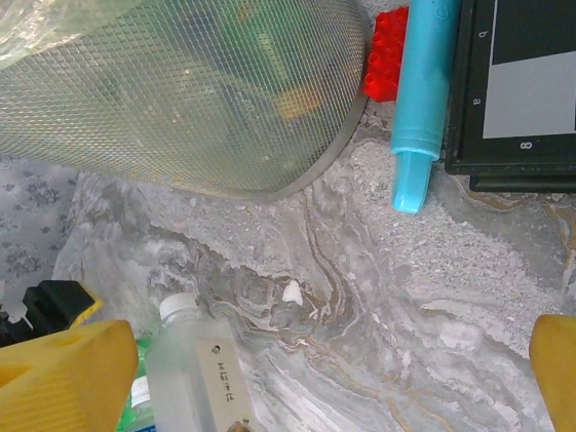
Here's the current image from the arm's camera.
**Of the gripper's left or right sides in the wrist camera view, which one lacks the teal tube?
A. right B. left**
B

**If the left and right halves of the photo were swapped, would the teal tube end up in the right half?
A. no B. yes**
A

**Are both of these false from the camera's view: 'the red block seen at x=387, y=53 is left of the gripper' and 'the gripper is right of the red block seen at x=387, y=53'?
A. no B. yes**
B

